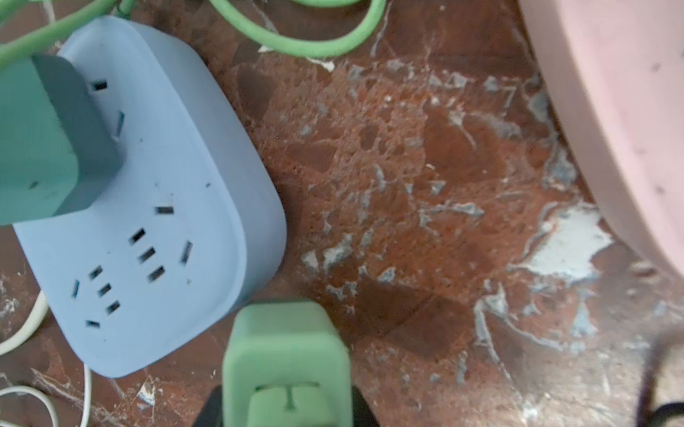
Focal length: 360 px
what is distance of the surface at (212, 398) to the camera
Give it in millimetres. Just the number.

86

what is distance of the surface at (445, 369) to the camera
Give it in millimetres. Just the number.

116

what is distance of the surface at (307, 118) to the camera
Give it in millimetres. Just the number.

116

